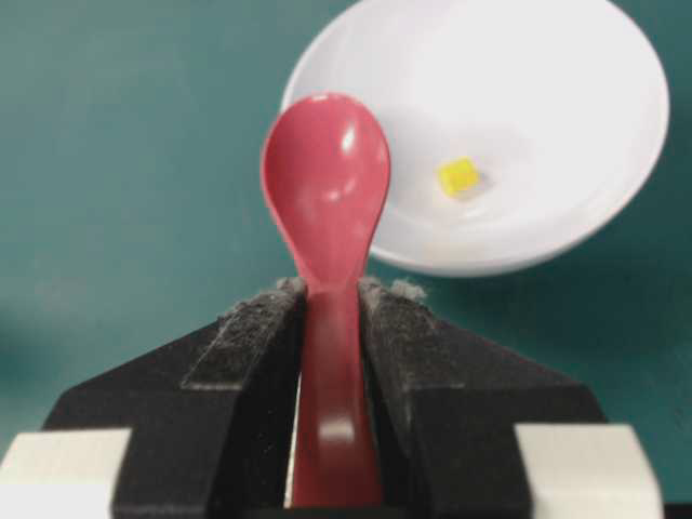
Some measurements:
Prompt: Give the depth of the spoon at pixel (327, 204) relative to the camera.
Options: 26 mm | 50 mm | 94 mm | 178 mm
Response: 178 mm

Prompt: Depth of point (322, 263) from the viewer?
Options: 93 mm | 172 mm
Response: 172 mm

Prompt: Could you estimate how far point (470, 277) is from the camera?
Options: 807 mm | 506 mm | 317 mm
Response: 317 mm

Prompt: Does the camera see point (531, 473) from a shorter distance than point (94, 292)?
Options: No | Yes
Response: Yes

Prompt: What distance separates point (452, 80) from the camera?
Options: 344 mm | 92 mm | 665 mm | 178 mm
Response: 344 mm

